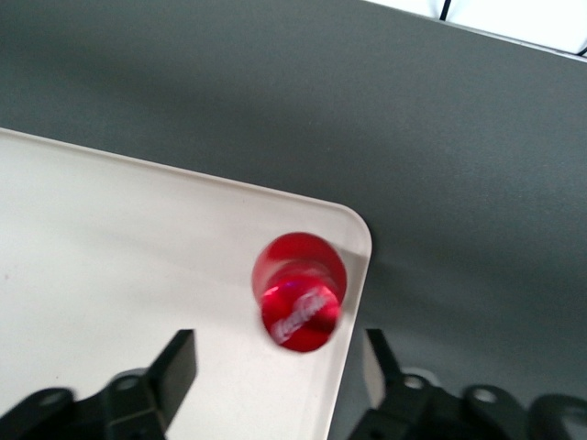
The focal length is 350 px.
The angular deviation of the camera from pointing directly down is 3°.
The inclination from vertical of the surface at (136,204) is 90°.
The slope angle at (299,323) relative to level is 6°.
